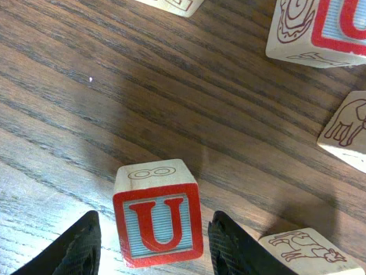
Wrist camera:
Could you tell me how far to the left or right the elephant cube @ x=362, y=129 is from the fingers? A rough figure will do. right by 3 in
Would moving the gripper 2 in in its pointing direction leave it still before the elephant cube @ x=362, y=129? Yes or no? no
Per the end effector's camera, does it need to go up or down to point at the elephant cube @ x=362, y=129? up
